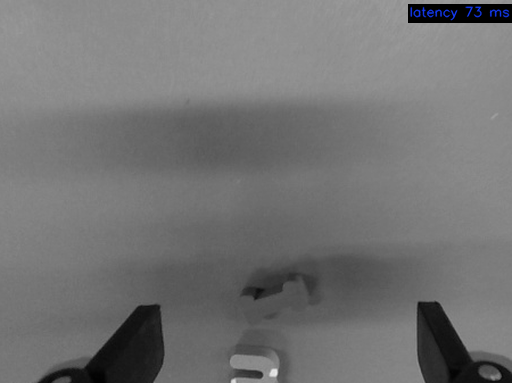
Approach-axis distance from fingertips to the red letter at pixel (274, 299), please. 4.4 cm
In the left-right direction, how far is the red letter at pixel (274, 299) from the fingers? 1.0 cm left
